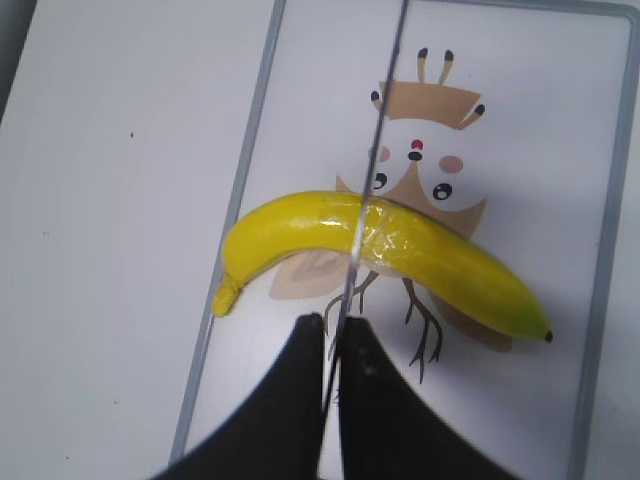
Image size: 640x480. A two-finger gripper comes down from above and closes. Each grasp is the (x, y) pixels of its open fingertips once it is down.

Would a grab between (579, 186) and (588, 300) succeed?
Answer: No

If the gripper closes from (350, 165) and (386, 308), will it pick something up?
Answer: Yes

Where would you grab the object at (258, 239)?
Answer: [[367, 288], [372, 185]]

